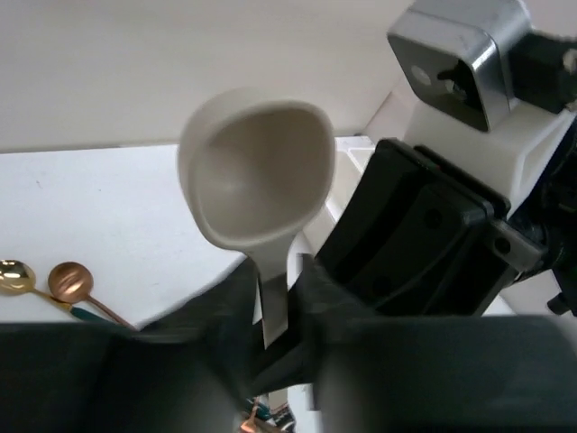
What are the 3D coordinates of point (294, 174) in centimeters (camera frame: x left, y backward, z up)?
(-0.1, -12.2, 1.6)

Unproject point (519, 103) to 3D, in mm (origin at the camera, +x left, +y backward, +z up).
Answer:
(-84, -129, 44)

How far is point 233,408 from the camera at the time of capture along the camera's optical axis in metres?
0.08

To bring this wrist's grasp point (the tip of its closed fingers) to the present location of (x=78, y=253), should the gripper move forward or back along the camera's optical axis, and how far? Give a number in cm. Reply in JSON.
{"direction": "forward", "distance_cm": 32.2}

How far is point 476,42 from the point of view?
10.8 centimetres

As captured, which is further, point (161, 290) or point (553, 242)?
point (161, 290)

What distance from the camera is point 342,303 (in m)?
0.09

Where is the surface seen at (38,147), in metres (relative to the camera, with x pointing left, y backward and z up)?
(0.389, -0.537, 0.114)

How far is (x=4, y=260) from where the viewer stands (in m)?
0.41

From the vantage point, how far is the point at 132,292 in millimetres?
469

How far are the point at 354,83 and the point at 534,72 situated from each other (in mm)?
764

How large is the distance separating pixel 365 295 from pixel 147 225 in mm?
468

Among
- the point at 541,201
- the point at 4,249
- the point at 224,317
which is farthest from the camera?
the point at 4,249

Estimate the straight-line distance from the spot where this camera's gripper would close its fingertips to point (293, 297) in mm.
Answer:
19

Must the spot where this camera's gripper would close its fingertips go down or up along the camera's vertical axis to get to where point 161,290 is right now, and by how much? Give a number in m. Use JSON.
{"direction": "down", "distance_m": 0.079}

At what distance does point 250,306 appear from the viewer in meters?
0.11

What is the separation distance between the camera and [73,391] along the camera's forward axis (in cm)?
3.0

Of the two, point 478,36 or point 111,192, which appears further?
point 111,192

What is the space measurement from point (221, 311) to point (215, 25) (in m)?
0.55

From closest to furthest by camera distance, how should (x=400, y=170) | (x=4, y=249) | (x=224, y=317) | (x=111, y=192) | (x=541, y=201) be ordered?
(x=224, y=317), (x=400, y=170), (x=541, y=201), (x=4, y=249), (x=111, y=192)

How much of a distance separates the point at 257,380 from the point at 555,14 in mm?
826

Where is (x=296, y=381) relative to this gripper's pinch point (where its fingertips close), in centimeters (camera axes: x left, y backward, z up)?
(-0.8, -1.3, -5.8)

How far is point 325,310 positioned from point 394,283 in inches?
2.51

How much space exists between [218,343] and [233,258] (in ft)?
1.67

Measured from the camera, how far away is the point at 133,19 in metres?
0.46

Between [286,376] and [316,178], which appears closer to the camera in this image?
[316,178]

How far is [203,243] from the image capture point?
0.56 m
